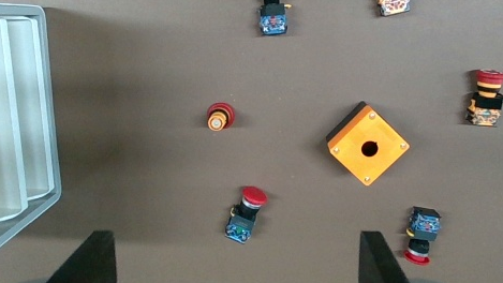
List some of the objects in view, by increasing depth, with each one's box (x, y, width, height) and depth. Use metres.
yellow block with hole: [326, 102, 84, 83]; 0.534 m
toy figure: [404, 206, 37, 60]; 0.594 m
toy figure: [225, 187, 42, 56]; 0.600 m

